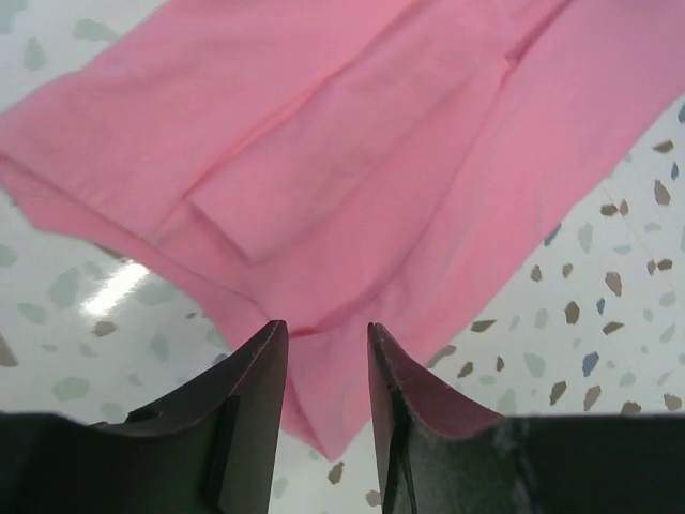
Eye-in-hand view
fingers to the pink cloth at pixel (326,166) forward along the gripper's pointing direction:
11.5 cm
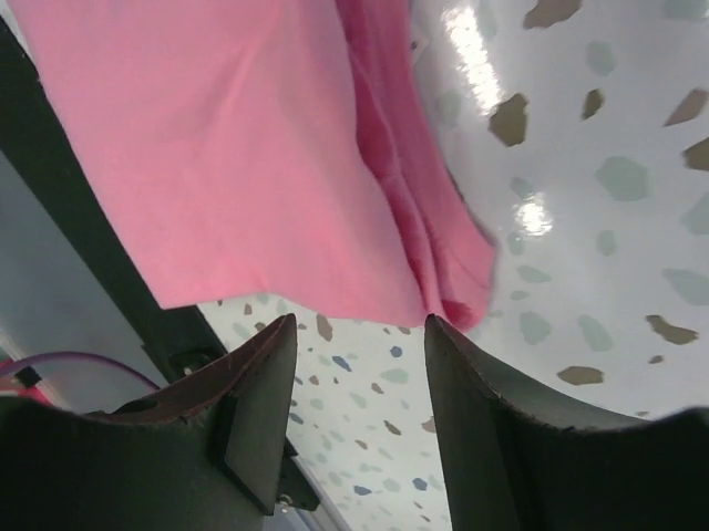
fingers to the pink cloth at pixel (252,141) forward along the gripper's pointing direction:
8.9 cm
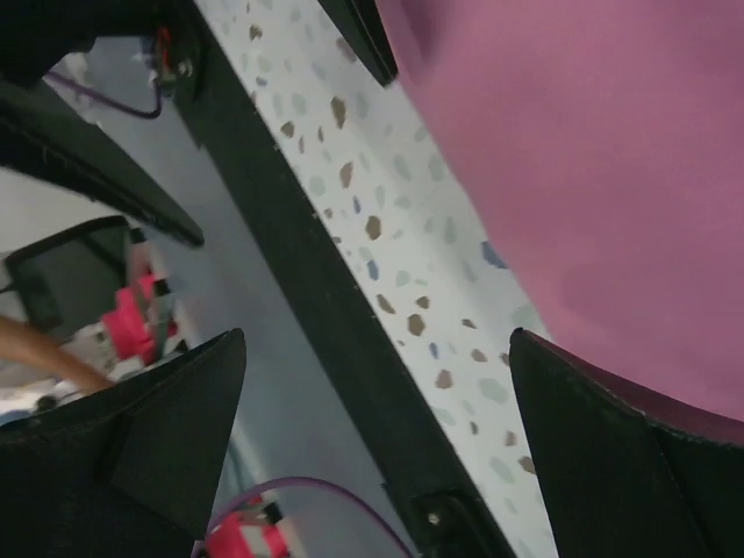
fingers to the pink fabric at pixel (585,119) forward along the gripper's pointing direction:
8.0 cm
